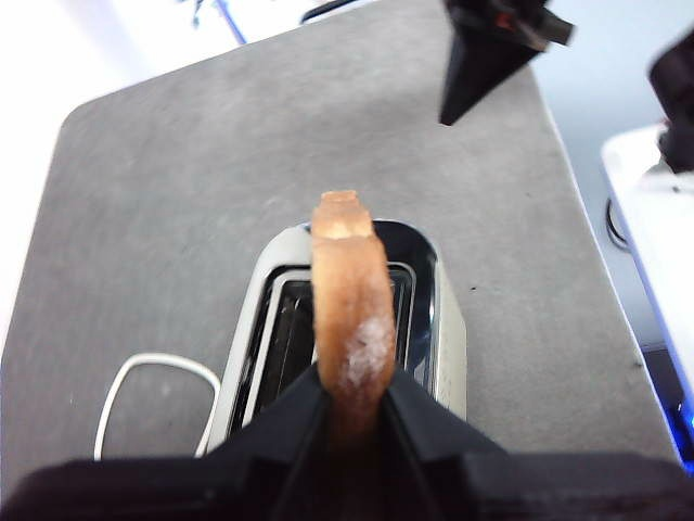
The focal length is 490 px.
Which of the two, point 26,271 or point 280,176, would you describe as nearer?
point 280,176

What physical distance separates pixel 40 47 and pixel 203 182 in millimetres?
502

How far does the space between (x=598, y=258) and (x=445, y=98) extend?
0.827 ft

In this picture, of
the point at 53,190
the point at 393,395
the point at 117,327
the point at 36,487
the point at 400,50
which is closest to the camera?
the point at 36,487

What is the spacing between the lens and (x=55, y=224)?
0.805 meters

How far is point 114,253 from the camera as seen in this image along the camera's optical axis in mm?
730

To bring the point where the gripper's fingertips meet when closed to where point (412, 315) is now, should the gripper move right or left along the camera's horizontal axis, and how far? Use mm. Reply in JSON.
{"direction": "right", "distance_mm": 38}

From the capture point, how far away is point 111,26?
1.102 m

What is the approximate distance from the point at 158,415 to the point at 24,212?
19.17 inches

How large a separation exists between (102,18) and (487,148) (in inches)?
37.38

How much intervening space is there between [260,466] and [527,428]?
440 mm

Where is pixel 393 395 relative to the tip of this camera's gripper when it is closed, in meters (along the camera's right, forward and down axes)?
(0.007, -0.024, -0.002)

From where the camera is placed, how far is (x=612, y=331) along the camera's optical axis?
1.514 feet

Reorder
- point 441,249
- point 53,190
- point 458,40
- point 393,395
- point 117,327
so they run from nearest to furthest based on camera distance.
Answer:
point 393,395 < point 458,40 < point 441,249 < point 117,327 < point 53,190

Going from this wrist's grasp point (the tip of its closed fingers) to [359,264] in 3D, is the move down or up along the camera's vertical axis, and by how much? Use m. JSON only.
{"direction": "up", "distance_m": 0.029}

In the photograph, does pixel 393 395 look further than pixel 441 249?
No

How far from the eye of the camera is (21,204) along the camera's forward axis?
2.732ft

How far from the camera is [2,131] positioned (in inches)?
32.62

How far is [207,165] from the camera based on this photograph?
2.443 feet

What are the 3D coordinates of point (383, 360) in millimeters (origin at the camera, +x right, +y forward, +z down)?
(6, 101, 21)

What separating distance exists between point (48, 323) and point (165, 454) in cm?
30.1

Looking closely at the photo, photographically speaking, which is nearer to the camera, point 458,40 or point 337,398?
point 337,398

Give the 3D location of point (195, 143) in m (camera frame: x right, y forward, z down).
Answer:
(-0.250, 0.775, -0.184)

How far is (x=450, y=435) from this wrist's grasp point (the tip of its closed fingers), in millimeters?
42

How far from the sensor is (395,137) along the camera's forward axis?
0.648 metres

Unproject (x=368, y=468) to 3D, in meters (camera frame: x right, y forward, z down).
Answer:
(0.003, 0.106, 0.044)

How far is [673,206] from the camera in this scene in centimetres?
49.4
